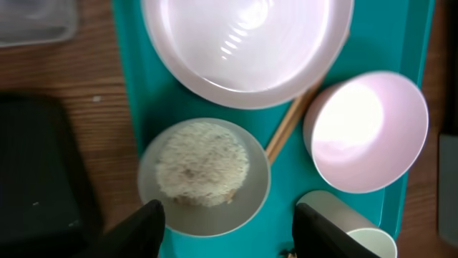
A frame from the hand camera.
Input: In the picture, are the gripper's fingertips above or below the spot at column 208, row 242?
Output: above
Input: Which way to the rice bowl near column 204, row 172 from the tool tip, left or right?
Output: left
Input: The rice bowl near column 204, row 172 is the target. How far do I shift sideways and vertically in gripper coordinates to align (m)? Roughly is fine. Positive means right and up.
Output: [-0.03, -0.08]
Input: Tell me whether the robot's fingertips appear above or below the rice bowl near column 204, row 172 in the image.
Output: below
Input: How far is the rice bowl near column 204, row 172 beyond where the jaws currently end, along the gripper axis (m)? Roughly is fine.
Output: 0.13
